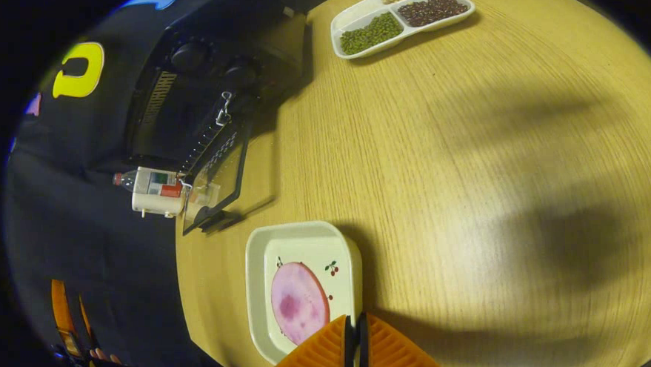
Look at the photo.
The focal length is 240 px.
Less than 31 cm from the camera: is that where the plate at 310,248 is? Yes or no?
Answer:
yes
